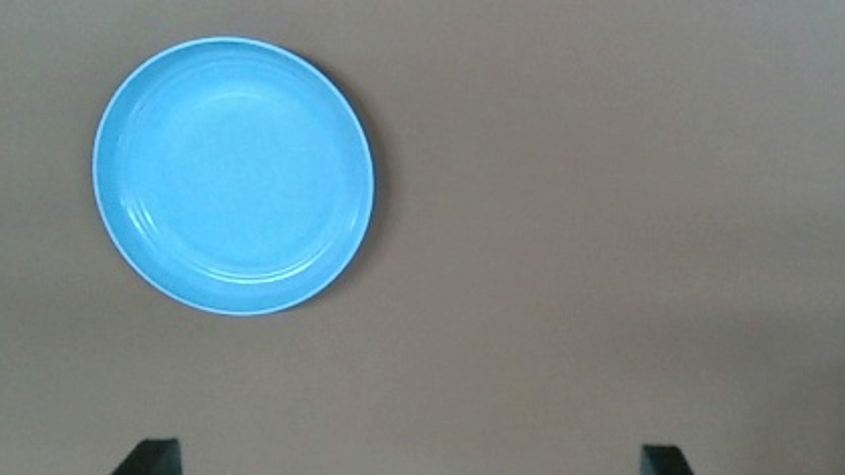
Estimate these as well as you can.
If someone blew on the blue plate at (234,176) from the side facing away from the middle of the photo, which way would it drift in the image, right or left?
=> right
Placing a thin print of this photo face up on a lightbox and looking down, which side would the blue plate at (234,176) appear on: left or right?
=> left
